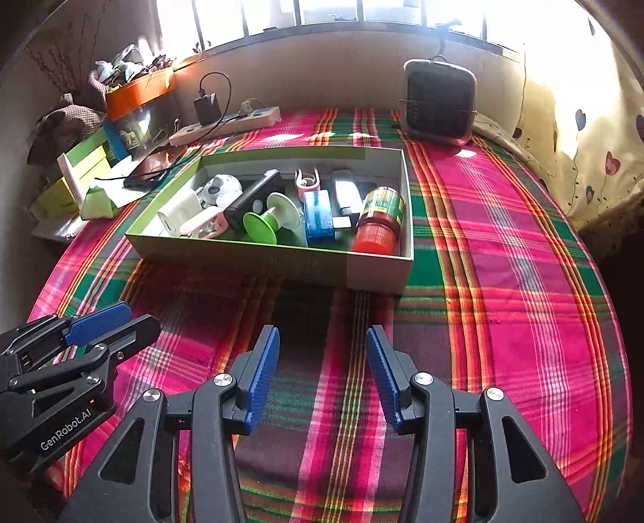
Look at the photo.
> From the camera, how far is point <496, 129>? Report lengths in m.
0.352
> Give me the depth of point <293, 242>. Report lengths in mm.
195
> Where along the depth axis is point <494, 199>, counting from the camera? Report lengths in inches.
8.6
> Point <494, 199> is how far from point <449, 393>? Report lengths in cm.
24.5
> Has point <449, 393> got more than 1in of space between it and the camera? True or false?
true
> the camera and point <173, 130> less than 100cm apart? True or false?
true
